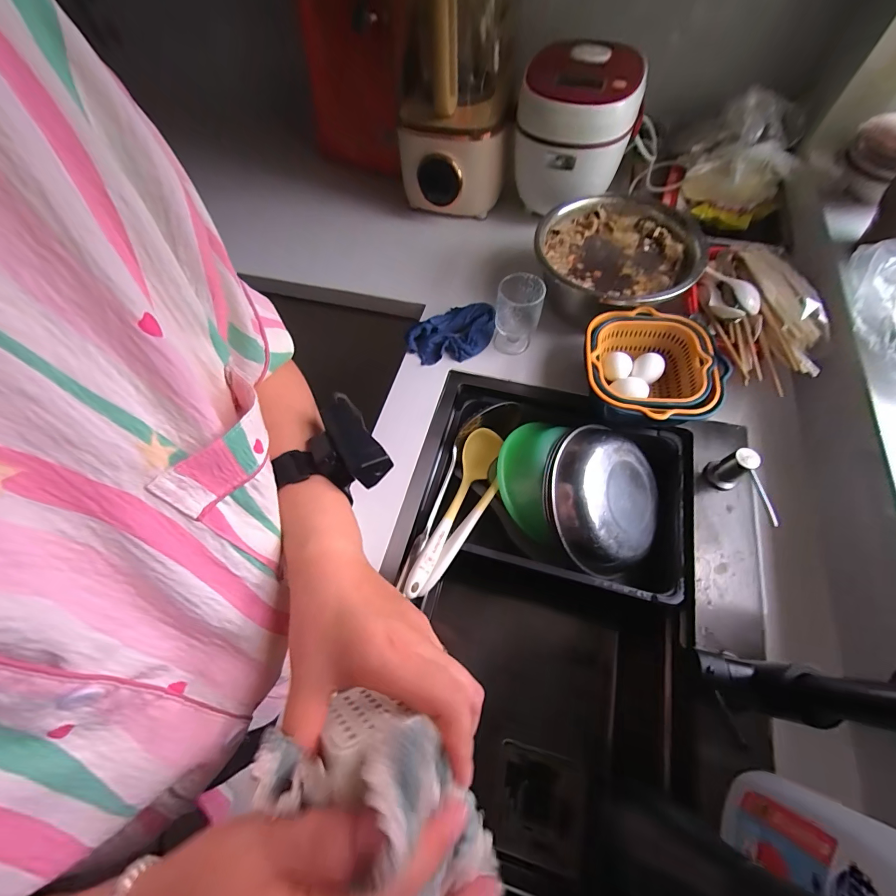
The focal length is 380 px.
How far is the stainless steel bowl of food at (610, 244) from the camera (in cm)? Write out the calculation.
Opposite edges: (536, 251), (705, 251)
Actual size ≈ 27.2 cm
Apparent size = 705 - 536 = 169 px
Depth = focal length × actual size / apparent size = 380 × 27.2 / 169 = 61.2 cm
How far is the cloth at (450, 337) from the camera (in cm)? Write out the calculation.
Opposite edges: (407, 346), (494, 326)
Actual size ≈ 15.2 cm
Apparent size = √((494 - 407)² + (346 - 326)²) = 89 px
Depth = focal length × actual size / apparent size = 380 × 15.2 / 89 = 64.9 cm
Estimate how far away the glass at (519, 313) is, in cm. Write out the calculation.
Opposite edges: (524, 272), (507, 354)
Actual size ≈ 13.4 cm
Apparent size = √((524 - 507)² + (354 - 272)²) = 84 px
Depth = focal length × actual size / apparent size = 380 × 13.4 / 84 = 60.6 cm
